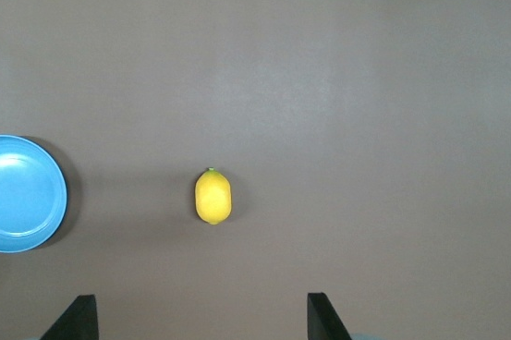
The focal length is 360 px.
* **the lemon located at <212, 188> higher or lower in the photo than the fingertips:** higher
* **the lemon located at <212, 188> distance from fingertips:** 40.5 centimeters
